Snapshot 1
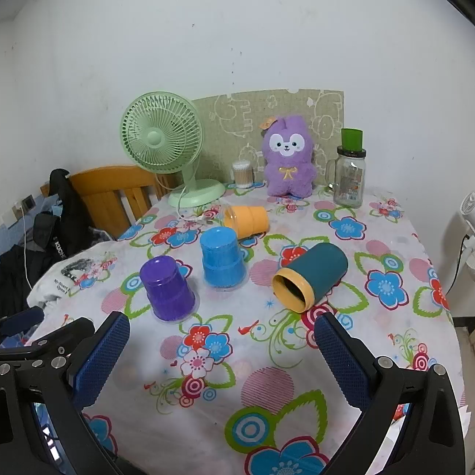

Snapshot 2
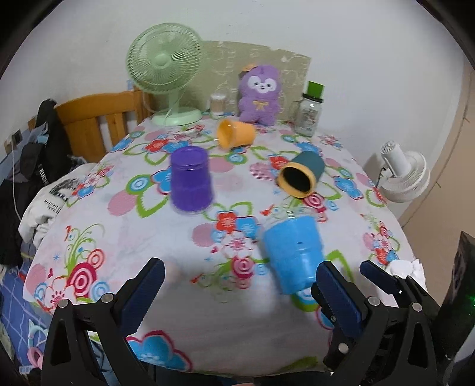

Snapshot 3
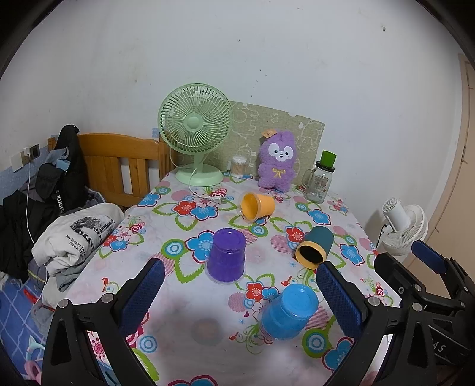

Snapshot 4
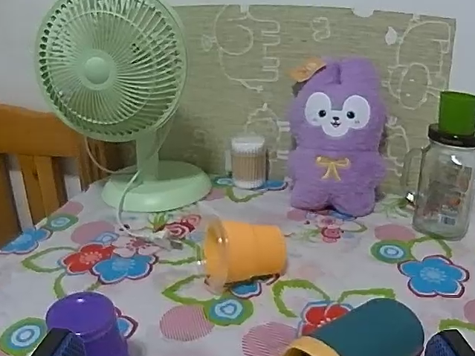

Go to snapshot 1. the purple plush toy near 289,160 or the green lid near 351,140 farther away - The purple plush toy.
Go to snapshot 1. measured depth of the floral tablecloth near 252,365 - 241 millimeters.
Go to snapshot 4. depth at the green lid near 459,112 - 515 millimeters.
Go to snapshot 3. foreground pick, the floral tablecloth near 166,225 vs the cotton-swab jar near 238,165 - The floral tablecloth.
